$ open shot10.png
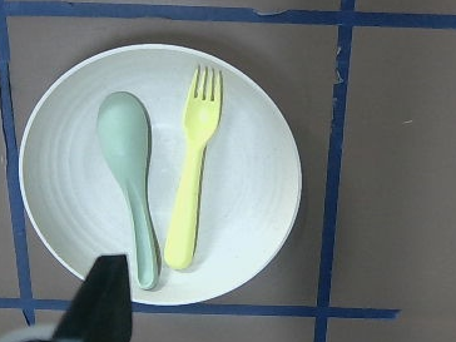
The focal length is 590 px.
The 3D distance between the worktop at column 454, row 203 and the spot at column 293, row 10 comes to 7.5 in.
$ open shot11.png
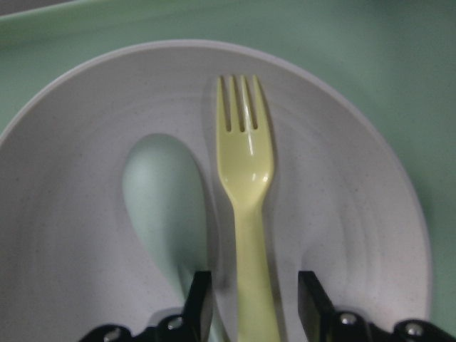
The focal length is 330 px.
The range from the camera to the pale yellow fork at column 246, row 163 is 5.9 in.
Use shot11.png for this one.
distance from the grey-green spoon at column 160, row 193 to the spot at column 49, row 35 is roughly 3.8 in
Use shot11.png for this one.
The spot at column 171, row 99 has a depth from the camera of 5.9 in.
